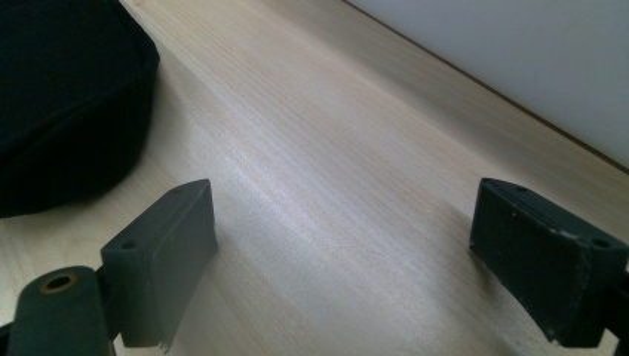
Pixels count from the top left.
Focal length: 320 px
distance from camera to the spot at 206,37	15 centimeters
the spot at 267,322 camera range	9 centimeters
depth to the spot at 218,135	12 centimeters
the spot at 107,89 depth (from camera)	13 centimeters
